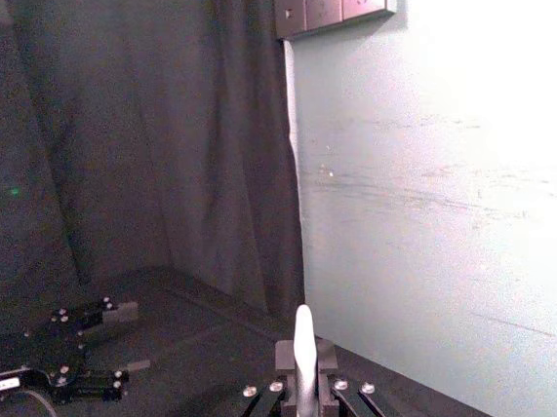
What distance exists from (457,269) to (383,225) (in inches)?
6.32

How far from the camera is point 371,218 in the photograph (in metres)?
0.805

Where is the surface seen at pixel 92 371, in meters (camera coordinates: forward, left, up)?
(0.336, 0.164, -0.144)

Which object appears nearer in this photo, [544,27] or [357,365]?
[357,365]

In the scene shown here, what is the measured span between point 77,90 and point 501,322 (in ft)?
2.866

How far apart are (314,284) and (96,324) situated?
24.98 inches

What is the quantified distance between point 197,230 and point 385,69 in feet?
1.727

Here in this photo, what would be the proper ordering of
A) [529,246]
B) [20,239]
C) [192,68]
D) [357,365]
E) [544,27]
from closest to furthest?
[357,365] → [544,27] → [529,246] → [20,239] → [192,68]

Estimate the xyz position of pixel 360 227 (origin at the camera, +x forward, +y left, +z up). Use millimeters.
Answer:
(827, -176, -41)

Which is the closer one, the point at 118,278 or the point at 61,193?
the point at 61,193

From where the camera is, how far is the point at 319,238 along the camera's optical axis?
91.7cm

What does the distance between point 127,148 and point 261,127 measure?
0.292 meters

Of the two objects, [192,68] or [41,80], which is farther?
[192,68]

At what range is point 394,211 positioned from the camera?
762 millimetres

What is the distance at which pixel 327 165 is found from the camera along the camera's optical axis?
857mm

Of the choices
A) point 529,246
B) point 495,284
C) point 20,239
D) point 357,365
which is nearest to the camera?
point 357,365

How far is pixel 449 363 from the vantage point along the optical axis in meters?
0.742

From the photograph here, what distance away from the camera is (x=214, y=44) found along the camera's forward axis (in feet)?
2.677

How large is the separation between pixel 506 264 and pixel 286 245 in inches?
18.05

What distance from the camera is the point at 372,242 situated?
81.4 cm

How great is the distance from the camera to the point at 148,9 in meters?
0.746

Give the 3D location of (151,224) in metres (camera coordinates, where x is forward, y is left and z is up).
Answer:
(0.847, 0.280, -0.035)

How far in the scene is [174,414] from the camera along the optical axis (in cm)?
41.8
